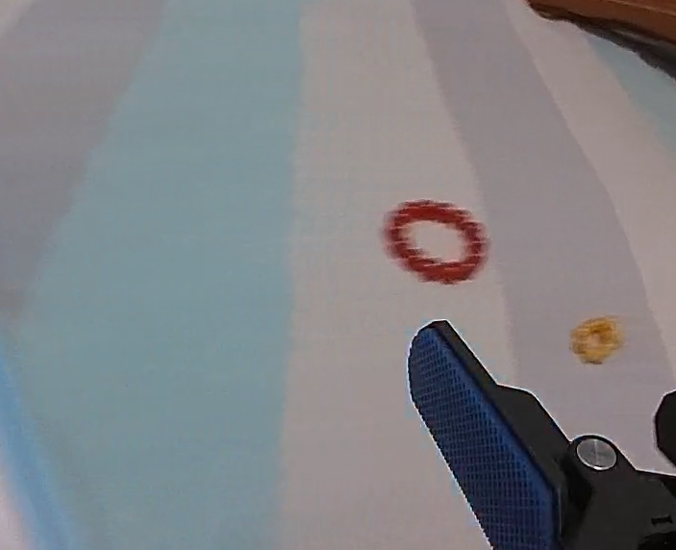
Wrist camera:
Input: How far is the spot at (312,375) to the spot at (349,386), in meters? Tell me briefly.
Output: As the crow flies, the spot at (312,375) to the spot at (349,386) is 0.022 meters.
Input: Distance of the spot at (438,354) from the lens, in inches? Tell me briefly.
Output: Seen from the camera, the spot at (438,354) lies at a depth of 4.3 inches.
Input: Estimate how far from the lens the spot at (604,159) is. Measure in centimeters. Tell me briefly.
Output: In camera coordinates, the spot at (604,159) has a depth of 56.3 centimeters.
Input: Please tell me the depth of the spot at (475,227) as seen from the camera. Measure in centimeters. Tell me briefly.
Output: The spot at (475,227) sits 44.0 centimeters from the camera.
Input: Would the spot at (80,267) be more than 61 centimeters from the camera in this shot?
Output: nope
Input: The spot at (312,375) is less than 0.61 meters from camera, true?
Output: yep
